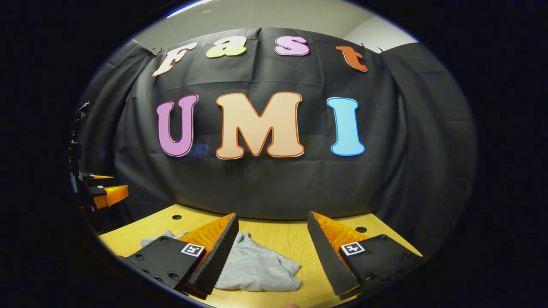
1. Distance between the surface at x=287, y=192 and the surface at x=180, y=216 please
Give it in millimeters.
579 millimeters
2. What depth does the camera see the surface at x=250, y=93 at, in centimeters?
54.2 centimeters
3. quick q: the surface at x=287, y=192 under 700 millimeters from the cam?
Yes
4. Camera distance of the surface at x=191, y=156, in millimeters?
549 millimeters
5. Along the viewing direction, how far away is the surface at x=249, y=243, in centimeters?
36.4 centimeters
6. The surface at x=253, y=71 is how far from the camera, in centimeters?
54.2 centimeters
